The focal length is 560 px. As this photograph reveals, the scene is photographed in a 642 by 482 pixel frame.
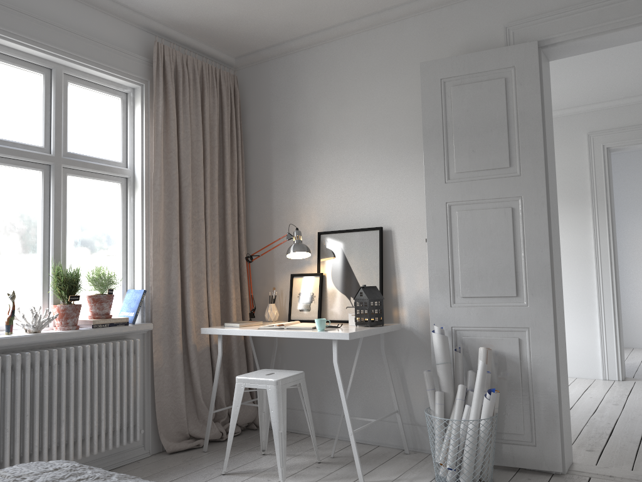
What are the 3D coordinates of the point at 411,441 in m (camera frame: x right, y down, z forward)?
(0.56, 1.25, 3.43)

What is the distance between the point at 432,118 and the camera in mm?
3301

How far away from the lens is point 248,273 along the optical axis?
3982mm

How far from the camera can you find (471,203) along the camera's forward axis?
318 centimetres

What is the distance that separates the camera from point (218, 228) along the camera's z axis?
395cm

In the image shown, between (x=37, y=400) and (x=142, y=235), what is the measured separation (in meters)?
1.16

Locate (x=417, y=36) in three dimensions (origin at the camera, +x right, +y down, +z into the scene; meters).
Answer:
(0.61, -1.29, 3.54)

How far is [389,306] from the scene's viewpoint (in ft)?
11.7

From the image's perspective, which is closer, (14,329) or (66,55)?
(14,329)

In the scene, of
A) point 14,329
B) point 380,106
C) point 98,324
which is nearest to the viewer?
point 14,329

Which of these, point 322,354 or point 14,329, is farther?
point 322,354

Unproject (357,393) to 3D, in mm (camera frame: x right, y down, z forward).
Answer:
(241, 1016, 3655)

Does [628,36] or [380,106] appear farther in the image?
[380,106]

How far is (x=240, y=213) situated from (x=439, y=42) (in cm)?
182

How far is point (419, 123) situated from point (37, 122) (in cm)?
225

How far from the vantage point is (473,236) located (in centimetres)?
316

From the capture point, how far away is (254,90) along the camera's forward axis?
4281 millimetres

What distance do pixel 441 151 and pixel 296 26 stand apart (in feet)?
4.54

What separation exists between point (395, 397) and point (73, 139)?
2.49 meters

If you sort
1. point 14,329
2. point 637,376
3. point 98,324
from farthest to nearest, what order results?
point 637,376 → point 98,324 → point 14,329

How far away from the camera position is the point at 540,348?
2984mm

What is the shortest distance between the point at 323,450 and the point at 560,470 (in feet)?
4.45

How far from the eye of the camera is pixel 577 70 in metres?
4.76
